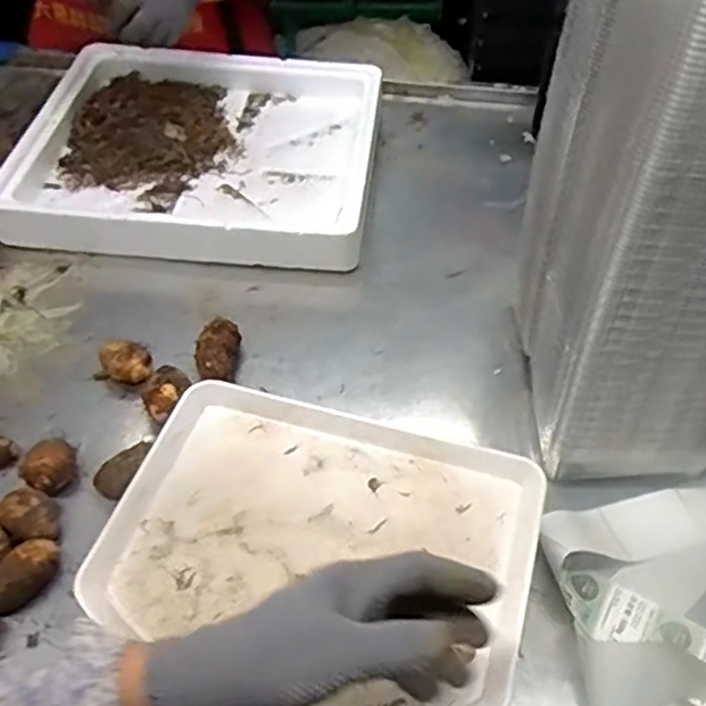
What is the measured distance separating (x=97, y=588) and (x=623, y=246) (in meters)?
0.429

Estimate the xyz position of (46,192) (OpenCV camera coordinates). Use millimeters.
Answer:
(-403, -212, 984)

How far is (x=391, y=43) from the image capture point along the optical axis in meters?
1.400

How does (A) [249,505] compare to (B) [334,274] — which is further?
(B) [334,274]

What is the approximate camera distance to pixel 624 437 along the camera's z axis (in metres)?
0.606

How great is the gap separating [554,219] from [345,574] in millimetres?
405

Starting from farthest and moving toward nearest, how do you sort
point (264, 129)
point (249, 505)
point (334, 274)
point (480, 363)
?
point (264, 129)
point (334, 274)
point (480, 363)
point (249, 505)

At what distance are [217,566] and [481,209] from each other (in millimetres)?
639

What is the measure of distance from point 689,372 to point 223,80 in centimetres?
88.8

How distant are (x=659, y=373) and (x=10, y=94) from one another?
1.198 m

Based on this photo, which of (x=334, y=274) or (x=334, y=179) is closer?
(x=334, y=274)

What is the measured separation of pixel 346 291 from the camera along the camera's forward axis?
86.7 centimetres

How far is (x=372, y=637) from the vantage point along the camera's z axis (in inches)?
12.73

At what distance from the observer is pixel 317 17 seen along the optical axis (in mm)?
1791

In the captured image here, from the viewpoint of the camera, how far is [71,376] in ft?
2.586

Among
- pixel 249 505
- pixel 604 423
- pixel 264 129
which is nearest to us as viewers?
pixel 249 505

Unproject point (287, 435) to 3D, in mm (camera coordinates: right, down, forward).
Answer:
(-51, 67, 577)

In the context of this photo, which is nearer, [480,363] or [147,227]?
[480,363]

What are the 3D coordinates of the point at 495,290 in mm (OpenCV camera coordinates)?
(174, -76, 850)

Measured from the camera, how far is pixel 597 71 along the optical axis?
1.695 ft

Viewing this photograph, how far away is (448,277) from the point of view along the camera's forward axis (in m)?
0.866

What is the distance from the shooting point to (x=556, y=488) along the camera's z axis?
664 mm

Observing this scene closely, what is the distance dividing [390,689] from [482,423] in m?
0.339
